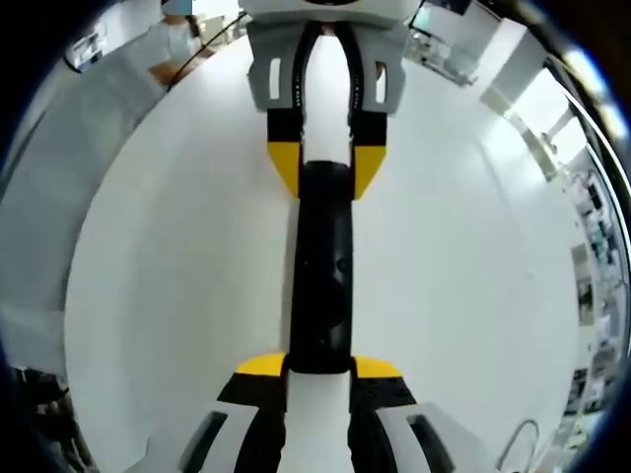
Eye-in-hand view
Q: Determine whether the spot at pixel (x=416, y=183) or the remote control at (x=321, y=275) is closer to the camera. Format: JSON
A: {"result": "remote control at (x=321, y=275)"}
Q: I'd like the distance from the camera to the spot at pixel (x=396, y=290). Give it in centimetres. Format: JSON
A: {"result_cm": 15.1}
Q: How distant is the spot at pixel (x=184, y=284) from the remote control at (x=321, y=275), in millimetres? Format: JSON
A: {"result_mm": 98}
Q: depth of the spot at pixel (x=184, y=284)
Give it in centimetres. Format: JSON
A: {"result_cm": 12.7}
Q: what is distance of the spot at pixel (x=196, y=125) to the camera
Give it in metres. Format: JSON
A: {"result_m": 0.177}
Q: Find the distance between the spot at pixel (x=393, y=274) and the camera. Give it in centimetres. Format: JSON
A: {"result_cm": 15.5}
